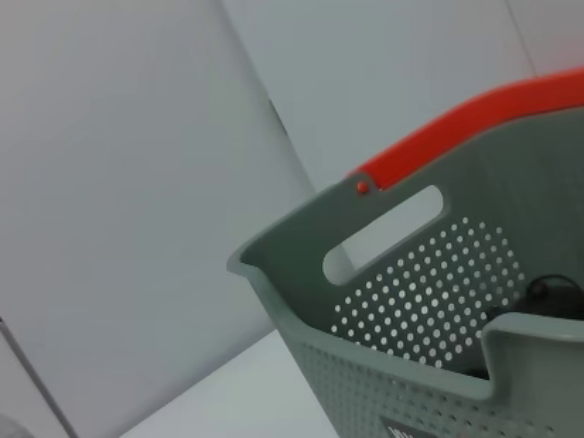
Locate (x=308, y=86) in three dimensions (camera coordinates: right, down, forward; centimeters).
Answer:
(1.8, -13.7, 89.0)

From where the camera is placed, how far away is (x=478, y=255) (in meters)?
0.644

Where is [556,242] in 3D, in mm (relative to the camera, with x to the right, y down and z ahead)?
(196, 17, 639)

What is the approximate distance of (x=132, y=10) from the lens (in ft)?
2.973

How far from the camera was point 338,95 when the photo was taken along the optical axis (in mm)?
853

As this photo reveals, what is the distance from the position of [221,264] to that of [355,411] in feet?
1.623

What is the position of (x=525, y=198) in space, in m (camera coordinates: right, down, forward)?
(0.172, -0.015, 0.635)

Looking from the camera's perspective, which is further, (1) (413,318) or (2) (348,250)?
(2) (348,250)

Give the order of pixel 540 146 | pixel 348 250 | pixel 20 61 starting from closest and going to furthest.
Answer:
1. pixel 540 146
2. pixel 20 61
3. pixel 348 250

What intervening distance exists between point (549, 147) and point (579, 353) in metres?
0.350

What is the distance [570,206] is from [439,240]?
0.311ft

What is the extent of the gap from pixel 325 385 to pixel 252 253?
103 millimetres

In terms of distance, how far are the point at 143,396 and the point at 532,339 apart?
0.711m

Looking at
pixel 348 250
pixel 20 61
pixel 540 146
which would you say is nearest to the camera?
pixel 540 146

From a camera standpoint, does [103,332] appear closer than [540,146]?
No

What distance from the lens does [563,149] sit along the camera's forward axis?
59.7 centimetres

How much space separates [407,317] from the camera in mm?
626

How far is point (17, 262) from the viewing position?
2.871ft

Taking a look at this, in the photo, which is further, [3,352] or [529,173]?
[3,352]

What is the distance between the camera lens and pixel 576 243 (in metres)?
0.630

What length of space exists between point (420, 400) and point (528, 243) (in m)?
0.287

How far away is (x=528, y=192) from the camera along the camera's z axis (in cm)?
63.2

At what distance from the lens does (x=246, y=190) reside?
0.971 meters
